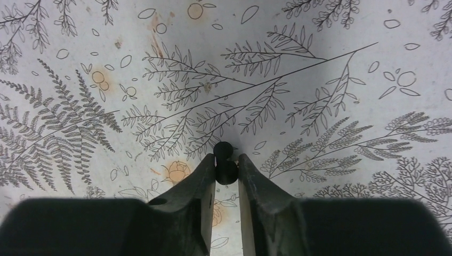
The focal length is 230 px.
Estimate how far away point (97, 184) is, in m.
0.188
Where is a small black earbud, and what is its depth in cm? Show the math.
Location: (226, 164)
Edges: (223, 141), (228, 184)
Size in the image = √((228 - 223)² + (184 - 141)²) = 43 px
Actual size ≈ 2.8 cm
Depth = focal length × actual size / size in the image = 230 × 2.8 / 43 = 15.0 cm
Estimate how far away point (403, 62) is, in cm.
11.5
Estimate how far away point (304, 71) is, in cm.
12.6
